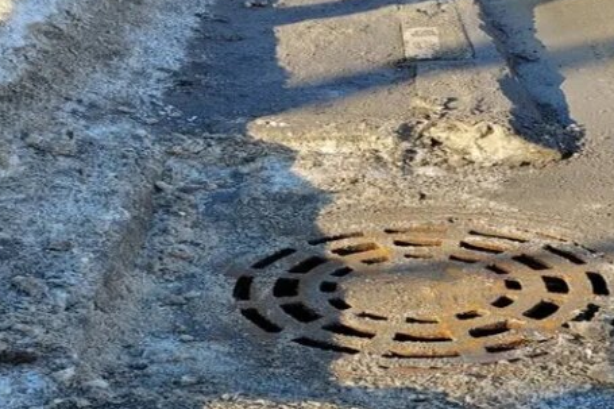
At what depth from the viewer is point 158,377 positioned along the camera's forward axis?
3484 mm

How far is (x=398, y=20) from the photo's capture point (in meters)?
6.12

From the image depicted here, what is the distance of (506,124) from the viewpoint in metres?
4.84

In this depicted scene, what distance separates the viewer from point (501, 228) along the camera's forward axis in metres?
4.28

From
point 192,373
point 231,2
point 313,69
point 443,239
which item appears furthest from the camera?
point 231,2

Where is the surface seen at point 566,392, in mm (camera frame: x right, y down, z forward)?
(680, 493, 3337)

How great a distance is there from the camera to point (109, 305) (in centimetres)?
381

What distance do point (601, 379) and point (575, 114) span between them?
77.8 inches

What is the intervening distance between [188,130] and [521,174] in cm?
131

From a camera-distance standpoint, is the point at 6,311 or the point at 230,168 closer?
the point at 6,311

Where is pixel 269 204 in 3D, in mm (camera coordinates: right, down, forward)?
(-130, 1, 4538)

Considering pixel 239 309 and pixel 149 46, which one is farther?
pixel 149 46

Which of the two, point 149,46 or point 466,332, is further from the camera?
point 149,46

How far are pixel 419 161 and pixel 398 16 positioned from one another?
61.7 inches

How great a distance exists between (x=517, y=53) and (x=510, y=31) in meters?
0.33

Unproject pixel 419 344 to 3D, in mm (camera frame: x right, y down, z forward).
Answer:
(317, 398, 3636)

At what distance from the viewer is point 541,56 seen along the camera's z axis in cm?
578

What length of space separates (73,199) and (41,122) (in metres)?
0.61

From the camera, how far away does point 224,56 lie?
231 inches

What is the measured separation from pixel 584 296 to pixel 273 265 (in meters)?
0.99

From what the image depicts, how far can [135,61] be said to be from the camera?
18.7ft

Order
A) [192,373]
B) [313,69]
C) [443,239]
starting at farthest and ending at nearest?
[313,69], [443,239], [192,373]

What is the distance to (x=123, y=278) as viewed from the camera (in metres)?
4.00
